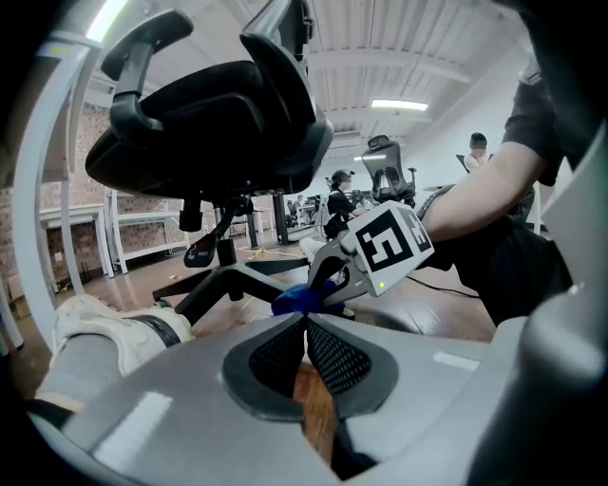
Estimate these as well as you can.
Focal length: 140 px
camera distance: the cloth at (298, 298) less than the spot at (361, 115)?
yes
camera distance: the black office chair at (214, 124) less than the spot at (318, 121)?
yes
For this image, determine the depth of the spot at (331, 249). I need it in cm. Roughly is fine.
22 centimetres
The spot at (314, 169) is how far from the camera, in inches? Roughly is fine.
11 inches
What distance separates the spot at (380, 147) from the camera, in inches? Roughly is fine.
55 inches
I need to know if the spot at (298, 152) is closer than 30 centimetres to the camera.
yes
